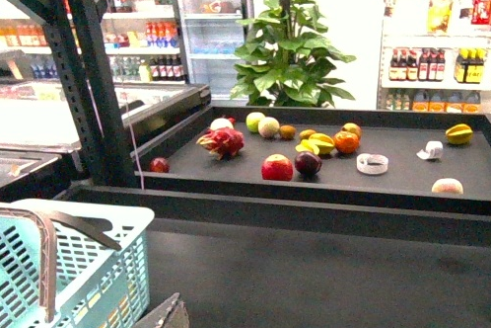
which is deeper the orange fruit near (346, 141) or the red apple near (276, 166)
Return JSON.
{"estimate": "orange fruit"}
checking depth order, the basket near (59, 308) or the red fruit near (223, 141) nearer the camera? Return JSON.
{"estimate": "basket"}
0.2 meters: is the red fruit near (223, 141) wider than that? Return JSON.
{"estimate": false}
